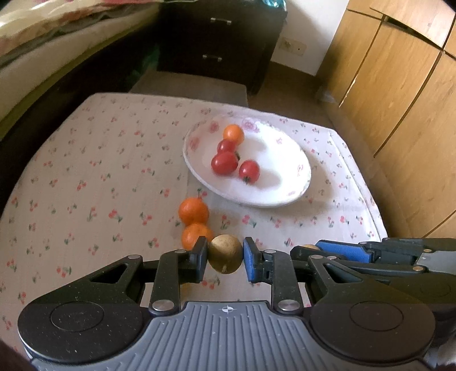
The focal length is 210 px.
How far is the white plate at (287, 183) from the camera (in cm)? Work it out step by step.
True size ~ 18.1 cm
Edges: (186, 135), (308, 186)
Size in the image = sqrt((308 - 186)**2 + (186 - 135)**2) = 132 px
Distance from the camera = focal length * true size / size in the image = 210 * 18.1 / 132 = 28.8 cm
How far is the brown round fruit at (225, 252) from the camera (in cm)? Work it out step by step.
True size ~ 2.9 cm
Edges: (225, 234), (225, 274)
Size in the image = 274 - 234 = 40 px
Distance from the camera = focal length * true size / size in the image = 210 * 2.9 / 40 = 15.2 cm
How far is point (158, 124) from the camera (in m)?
0.340
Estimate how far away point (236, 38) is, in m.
0.798
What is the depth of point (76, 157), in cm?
25.3
